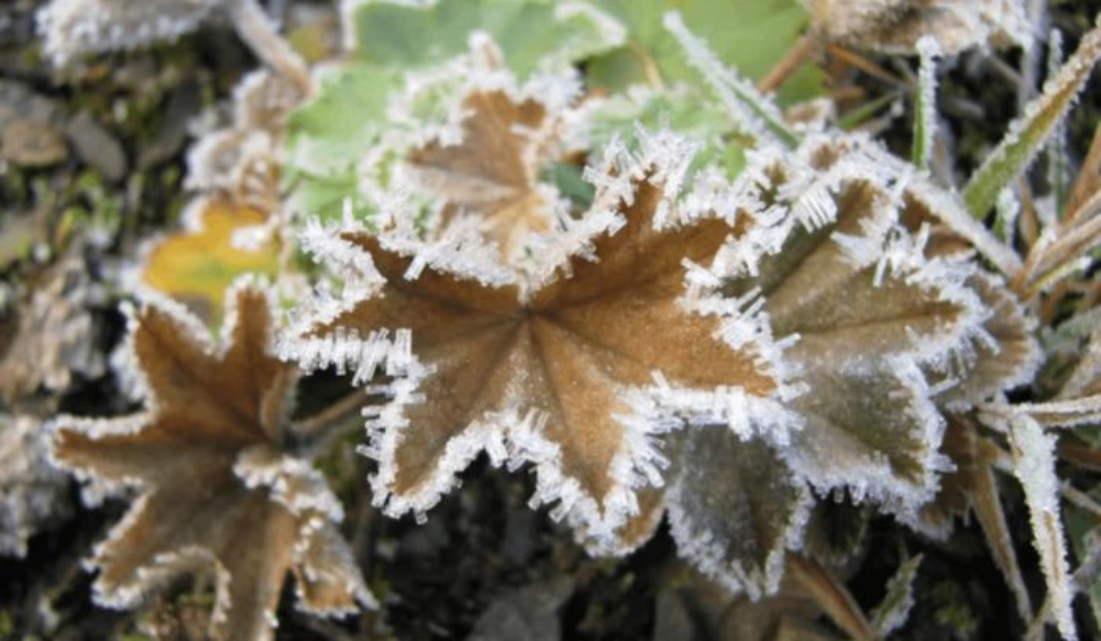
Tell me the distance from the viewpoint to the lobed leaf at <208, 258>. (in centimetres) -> 20.4
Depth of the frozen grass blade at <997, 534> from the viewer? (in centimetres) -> 16.8
